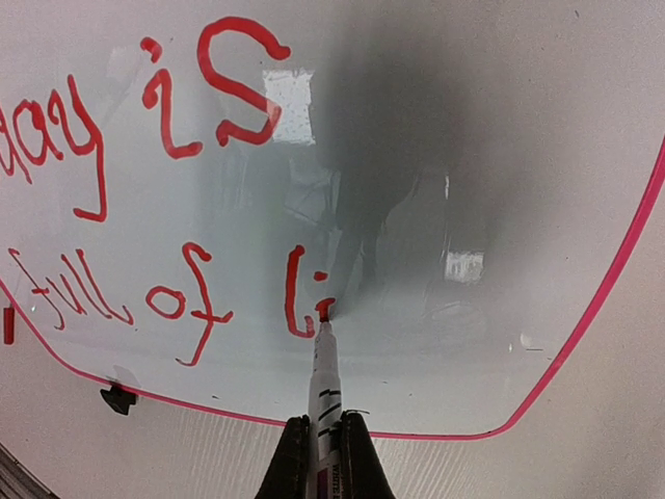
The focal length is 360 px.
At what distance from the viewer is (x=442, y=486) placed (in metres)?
0.215

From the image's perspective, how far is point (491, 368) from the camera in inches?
5.90

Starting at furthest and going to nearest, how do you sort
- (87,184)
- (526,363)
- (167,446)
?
1. (167,446)
2. (526,363)
3. (87,184)

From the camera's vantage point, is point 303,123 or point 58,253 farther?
point 58,253

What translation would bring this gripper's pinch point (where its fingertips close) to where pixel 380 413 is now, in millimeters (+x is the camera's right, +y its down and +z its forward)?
(32, 40, 94)

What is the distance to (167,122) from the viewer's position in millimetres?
98

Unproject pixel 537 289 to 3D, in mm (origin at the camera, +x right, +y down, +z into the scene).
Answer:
(79, 15, 118)

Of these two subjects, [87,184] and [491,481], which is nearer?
[87,184]

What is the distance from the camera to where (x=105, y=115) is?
9.8 centimetres

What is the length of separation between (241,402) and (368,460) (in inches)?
6.18

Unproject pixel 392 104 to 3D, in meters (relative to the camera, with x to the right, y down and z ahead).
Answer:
(0.017, -0.038, 0.087)

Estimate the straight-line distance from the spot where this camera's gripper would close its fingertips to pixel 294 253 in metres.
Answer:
0.060

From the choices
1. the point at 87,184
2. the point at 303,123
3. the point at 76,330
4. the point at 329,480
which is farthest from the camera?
the point at 76,330

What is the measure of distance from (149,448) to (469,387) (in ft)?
0.856

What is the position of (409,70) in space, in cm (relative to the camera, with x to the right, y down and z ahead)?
(2.1, -4.5, 8.0)

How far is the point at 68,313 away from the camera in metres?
0.182

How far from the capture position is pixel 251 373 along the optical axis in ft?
0.591

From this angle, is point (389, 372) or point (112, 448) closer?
point (389, 372)

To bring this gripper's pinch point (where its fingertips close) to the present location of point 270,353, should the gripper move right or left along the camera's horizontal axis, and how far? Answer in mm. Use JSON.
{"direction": "left", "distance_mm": 26}

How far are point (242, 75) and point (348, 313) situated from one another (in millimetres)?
94

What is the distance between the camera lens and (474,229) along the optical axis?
0.107 m

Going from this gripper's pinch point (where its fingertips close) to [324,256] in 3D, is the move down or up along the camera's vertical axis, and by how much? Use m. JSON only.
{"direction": "up", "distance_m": 0.050}

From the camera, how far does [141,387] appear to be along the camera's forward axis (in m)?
0.224

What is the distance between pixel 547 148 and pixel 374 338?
0.100 metres

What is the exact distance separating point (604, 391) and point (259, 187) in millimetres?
284

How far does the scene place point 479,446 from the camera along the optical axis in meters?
0.215

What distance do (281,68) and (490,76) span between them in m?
0.054
